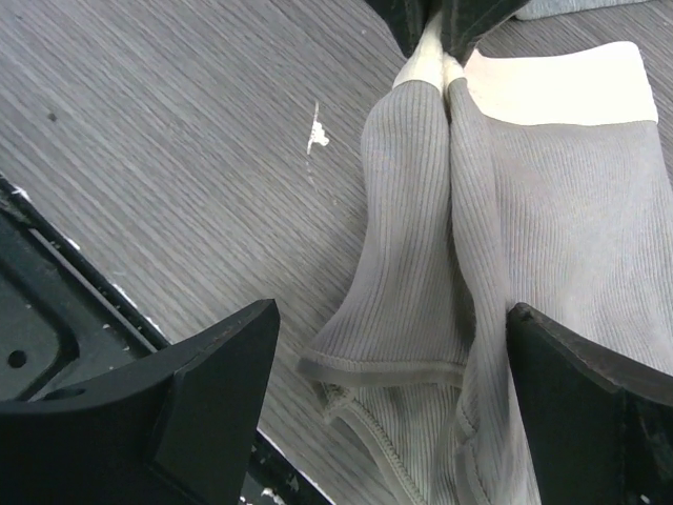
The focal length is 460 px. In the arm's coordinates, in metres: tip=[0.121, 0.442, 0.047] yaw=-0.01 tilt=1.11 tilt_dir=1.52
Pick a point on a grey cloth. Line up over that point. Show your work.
Grey cloth: at (522, 213)
Going straight down, the gripper lands at: (388, 313)
Error right in the image ≈ 0.052 m
Error up in the image ≈ 0.039 m
Image right, in the arm's axes = (cos(yaw), sin(yaw)) = (cos(-0.01), sin(-0.01)) = (1.000, -0.010)
Image up, in the arm's axes = (-sin(yaw), cos(yaw)) = (0.010, 1.000)
Move = error right × image right + error up × image up = 0.052 × (1.000, -0.010) + 0.039 × (0.010, 1.000) = (0.052, 0.038) m
Goal = tip + move = (0.121, 0.442) + (0.052, 0.038) = (0.173, 0.480) m
Length of the move = √(0.052² + 0.038²) = 0.064 m
Lined up before moving (within 0.02 m)? 0.064 ≥ 0.02, so no
